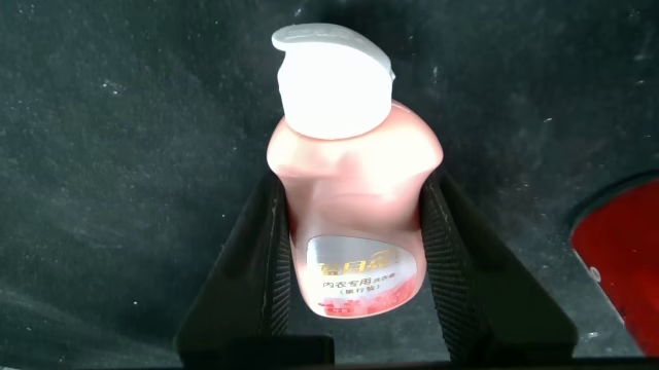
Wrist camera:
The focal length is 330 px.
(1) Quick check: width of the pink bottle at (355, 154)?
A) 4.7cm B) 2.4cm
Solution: A
